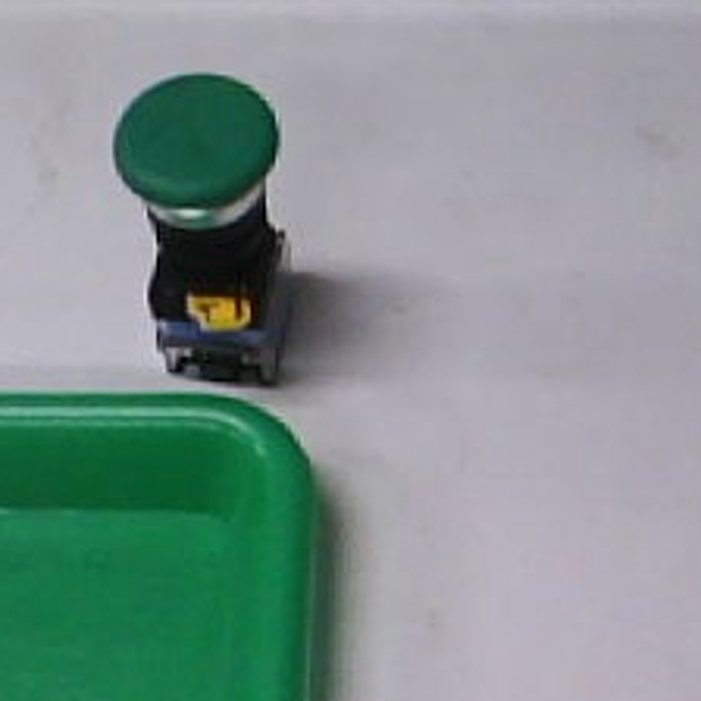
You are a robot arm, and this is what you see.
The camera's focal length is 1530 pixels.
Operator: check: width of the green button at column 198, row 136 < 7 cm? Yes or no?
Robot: yes
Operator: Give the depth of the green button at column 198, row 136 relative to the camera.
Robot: 347 mm.
